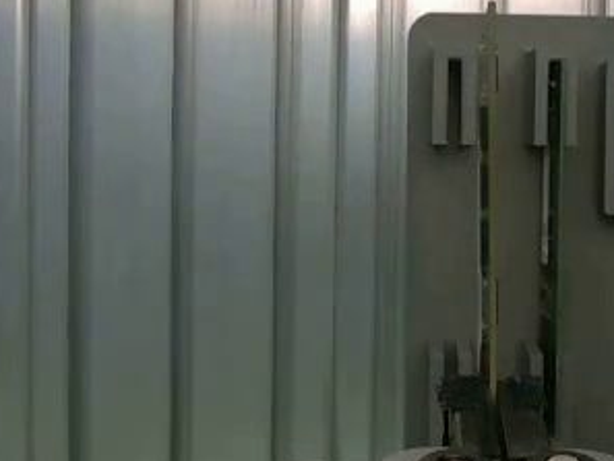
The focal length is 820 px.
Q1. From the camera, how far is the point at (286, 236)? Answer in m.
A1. around 0.325 m

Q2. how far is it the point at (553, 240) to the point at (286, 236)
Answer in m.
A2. around 0.103 m

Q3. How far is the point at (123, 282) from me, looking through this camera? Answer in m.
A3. around 0.335 m

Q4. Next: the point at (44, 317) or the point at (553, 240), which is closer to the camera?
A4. the point at (553, 240)

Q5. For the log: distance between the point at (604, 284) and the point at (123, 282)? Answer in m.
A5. around 0.186 m

